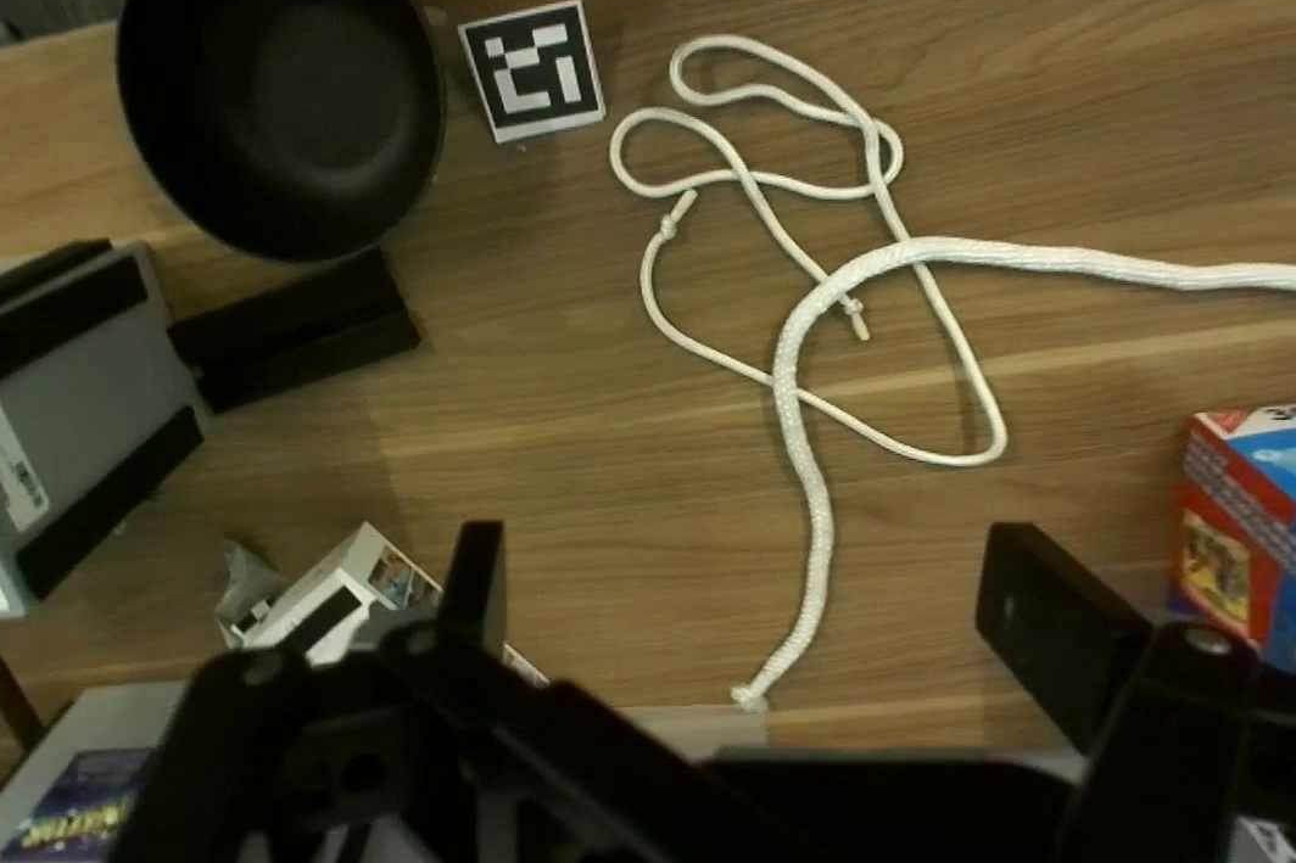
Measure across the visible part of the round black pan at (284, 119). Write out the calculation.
Physical size ≈ 16.9 cm
Opposite edges: (128, 125), (445, 125)
Size in pixels = 445 - 128 = 317 px
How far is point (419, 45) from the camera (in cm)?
48.8
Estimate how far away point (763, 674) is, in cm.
67.3
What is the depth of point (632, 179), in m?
0.523
